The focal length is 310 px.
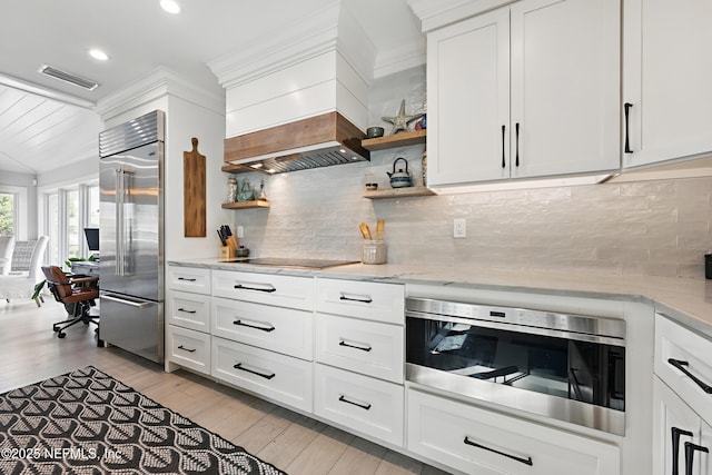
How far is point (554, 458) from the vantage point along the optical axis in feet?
3.92

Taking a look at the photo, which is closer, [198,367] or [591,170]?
[591,170]

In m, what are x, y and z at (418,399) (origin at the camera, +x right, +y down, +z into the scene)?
(0.30, 0.77, 1.46)

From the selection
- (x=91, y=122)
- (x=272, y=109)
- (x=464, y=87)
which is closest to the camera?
(x=464, y=87)

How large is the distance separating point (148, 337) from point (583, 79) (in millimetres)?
3411

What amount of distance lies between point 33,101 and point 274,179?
10.0 feet

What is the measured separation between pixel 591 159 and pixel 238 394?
2518mm

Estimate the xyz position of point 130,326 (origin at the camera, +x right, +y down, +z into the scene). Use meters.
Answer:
(-2.00, 0.79, 2.75)

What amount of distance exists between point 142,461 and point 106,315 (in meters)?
2.00

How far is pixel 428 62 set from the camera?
175 centimetres

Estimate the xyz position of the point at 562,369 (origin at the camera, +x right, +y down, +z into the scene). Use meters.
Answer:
(0.80, 0.51, 1.19)

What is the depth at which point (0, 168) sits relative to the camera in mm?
5805

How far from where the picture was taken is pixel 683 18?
115 cm

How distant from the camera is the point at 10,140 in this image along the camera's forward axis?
15.4 feet

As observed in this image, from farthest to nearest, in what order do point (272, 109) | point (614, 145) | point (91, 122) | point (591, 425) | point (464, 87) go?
1. point (91, 122)
2. point (272, 109)
3. point (464, 87)
4. point (614, 145)
5. point (591, 425)

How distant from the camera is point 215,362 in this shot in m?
2.21

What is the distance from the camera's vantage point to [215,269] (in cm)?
220

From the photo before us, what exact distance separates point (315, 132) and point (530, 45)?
1245mm

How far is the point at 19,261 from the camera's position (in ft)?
16.4

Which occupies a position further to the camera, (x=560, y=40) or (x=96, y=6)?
(x=96, y=6)

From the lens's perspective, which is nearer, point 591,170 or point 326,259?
point 591,170

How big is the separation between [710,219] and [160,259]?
136 inches

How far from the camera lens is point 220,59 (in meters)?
2.34
